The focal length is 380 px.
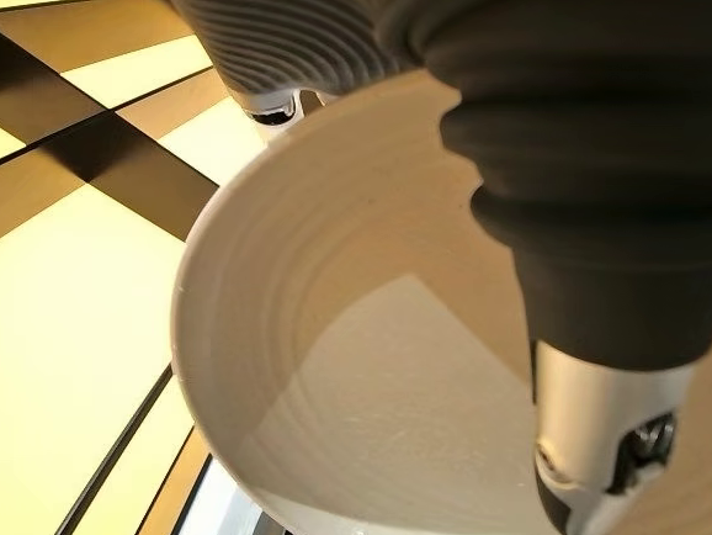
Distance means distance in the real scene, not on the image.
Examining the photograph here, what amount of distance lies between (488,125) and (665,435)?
6.5cm

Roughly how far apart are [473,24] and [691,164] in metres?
0.03

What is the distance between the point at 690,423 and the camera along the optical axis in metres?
0.11

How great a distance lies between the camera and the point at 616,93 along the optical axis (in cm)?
4.4

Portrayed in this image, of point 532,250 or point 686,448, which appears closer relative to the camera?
point 532,250

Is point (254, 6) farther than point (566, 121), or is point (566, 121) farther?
point (254, 6)

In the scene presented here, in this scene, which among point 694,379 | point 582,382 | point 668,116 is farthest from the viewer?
point 694,379

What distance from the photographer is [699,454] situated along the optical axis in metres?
0.11

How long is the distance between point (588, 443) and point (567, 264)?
0.04 meters

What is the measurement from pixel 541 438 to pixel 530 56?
7.2 centimetres

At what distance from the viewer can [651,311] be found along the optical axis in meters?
0.05

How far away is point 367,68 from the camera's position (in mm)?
82

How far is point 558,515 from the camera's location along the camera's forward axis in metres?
0.08

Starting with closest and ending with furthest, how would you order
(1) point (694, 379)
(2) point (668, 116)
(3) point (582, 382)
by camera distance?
(2) point (668, 116) < (3) point (582, 382) < (1) point (694, 379)

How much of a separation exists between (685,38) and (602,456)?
0.226 feet

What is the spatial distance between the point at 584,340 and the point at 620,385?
0.034 ft

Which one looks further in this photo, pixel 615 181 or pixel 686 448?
pixel 686 448

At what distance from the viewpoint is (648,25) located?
0.128 ft

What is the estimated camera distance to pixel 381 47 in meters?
0.07

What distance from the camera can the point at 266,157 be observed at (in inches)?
3.92

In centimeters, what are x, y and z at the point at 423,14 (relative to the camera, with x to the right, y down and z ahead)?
(0.9, -3.3, 5.1)

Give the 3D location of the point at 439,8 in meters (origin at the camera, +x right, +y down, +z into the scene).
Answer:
(0.011, -0.033, 0.049)

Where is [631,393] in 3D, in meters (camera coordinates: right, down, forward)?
(0.046, 0.021, 0.062)
